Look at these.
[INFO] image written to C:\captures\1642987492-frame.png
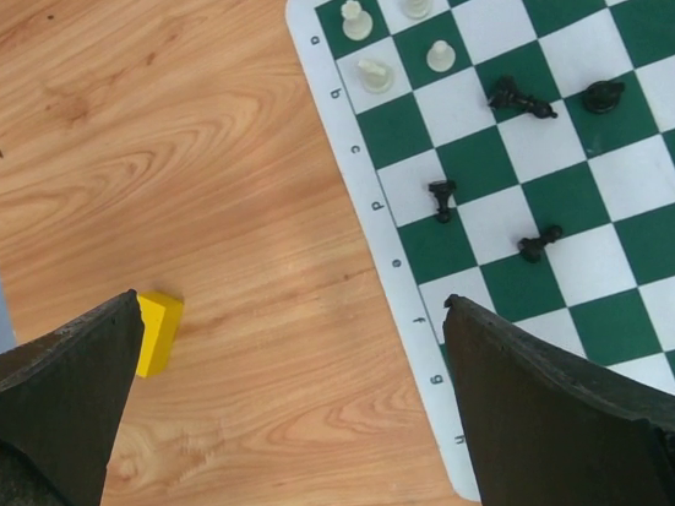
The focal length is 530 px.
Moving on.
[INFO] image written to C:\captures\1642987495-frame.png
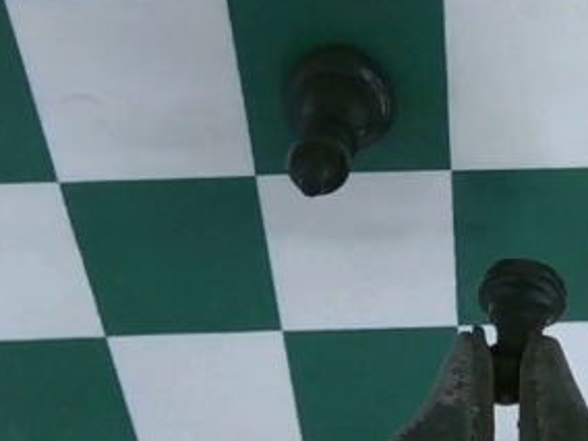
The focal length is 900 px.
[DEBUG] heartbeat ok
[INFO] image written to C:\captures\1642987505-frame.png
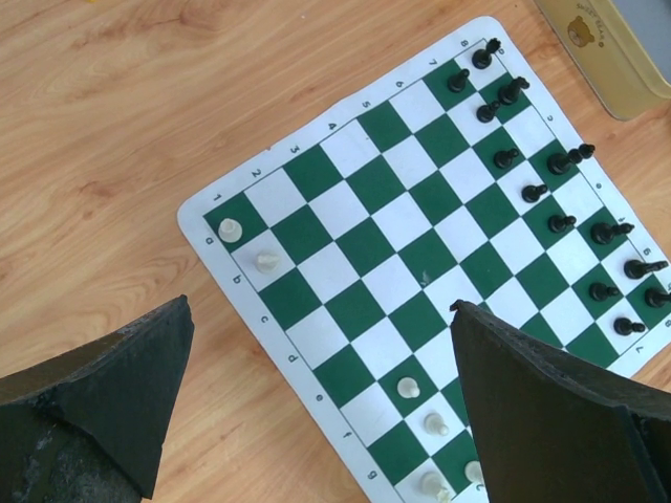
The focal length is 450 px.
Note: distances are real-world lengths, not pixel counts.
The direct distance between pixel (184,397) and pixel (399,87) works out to 0.309 m.
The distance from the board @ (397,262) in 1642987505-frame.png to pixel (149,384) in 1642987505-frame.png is 0.281 m.
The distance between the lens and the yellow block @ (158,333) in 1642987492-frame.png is 0.334 m.
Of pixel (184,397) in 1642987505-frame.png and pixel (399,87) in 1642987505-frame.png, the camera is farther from pixel (399,87) in 1642987505-frame.png.
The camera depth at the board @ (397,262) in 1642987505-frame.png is 0.373 m.
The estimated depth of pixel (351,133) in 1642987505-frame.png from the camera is 0.381 m.
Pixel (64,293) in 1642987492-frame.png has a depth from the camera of 0.374 m.
